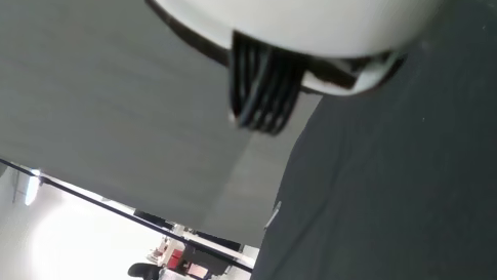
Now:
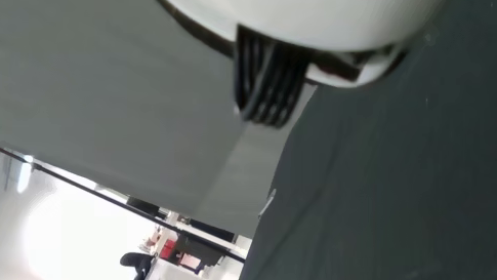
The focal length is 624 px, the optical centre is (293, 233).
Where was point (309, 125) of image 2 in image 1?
[313, 139]
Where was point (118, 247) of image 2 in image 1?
[125, 258]
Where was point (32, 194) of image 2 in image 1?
[40, 206]
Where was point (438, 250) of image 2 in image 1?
[434, 266]
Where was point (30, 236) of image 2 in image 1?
[38, 248]
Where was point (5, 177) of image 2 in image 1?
[13, 190]
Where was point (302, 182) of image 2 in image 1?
[306, 195]
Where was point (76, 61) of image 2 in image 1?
[82, 76]
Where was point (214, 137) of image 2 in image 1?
[219, 149]
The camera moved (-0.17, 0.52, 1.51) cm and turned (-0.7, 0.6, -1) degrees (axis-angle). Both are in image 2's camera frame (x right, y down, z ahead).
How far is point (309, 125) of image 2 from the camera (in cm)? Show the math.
Same point in image 1: (313, 139)
Lens distortion: small
Without the rotation = (313, 139) rotated by (0.7, -0.6, 1) degrees = (308, 132)
Disparity in y = 132 - 125 = 7 px, too small to triangulate
Depth: about 76.8 cm
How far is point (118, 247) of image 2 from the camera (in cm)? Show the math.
Same point in image 1: (125, 258)
Lens distortion: small
Without the rotation = (125, 258) rotated by (0.7, -0.6, 1) degrees = (118, 247)
Disparity in x = 118 - 118 = 0 px, too small to triangulate
Depth: about 659.6 cm
